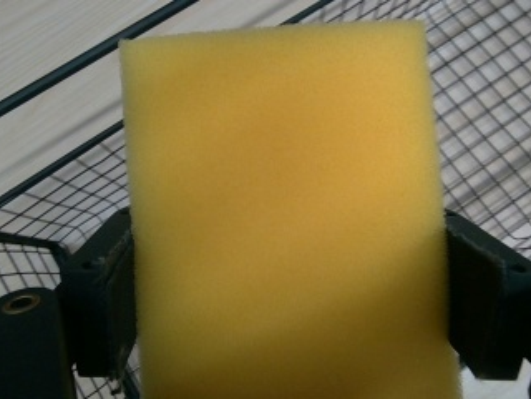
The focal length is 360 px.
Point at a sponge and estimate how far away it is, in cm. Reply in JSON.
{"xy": [284, 206], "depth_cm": 7.6}
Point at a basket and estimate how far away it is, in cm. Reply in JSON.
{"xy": [513, 125], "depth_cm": 21.7}
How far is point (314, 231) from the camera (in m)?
0.08
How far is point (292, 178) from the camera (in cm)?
7.6
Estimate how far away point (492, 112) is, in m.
0.22
